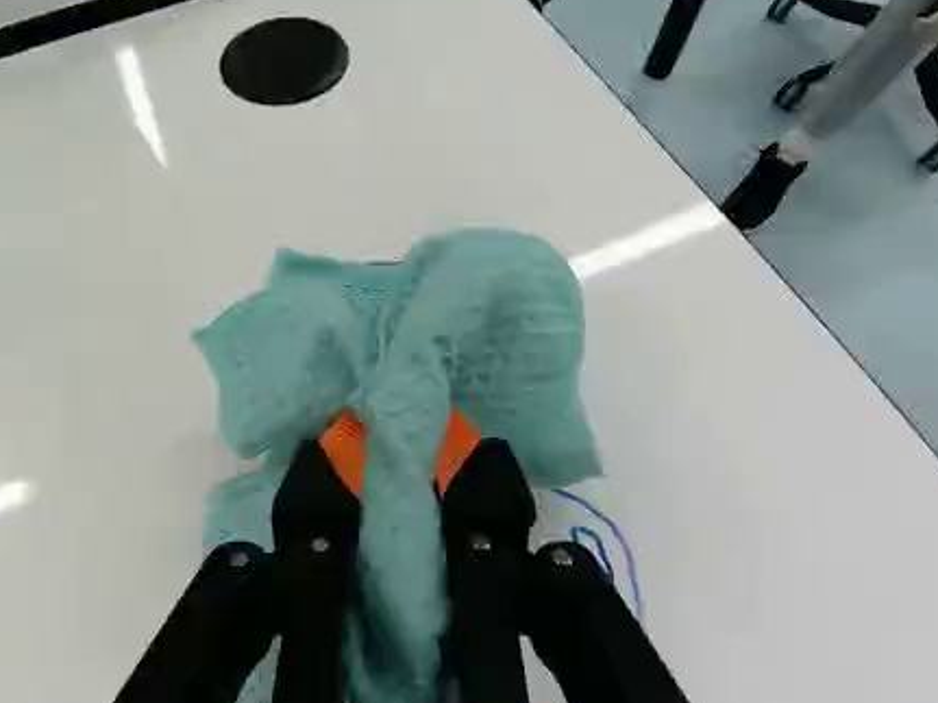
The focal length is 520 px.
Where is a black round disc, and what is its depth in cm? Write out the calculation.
Location: (281, 62)
Edges: (220, 62), (347, 62)
Apparent size = 347 - 220 = 127 px
Actual size ≈ 8.9 cm
Distance from the camera = focal length * actual size / apparent size = 520 * 8.9 / 127 = 36.4 cm
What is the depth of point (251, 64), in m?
0.365
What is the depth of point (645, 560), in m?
0.226
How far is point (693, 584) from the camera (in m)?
0.221
